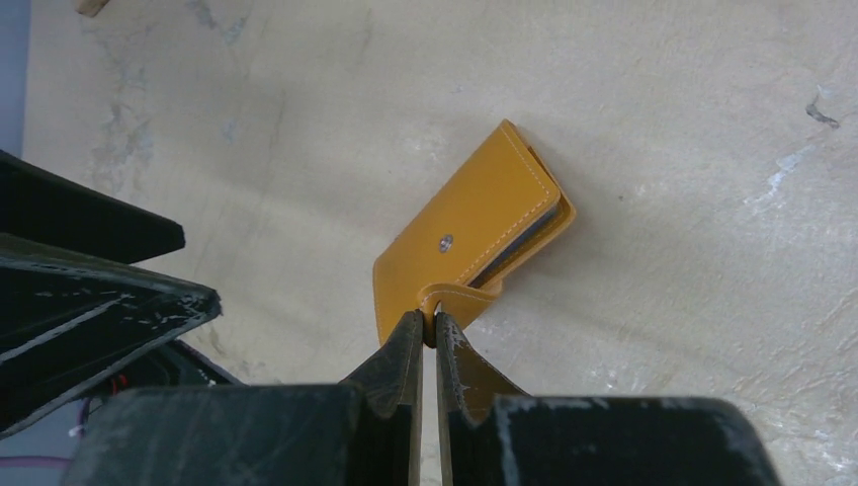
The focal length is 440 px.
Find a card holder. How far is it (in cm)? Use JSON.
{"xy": [499, 212], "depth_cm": 17.1}
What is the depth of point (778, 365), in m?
0.176
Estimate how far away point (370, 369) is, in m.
0.092
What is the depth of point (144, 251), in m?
0.215
